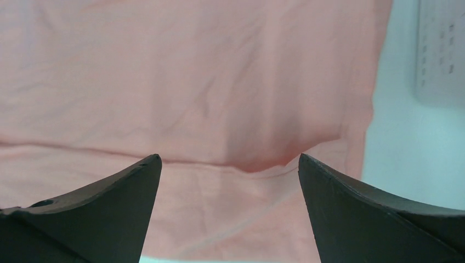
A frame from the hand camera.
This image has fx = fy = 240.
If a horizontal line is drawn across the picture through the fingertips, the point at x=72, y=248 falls below it.
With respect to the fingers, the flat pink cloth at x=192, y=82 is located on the left.
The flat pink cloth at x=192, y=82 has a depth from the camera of 10 inches.
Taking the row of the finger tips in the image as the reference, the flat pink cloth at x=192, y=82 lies above it.
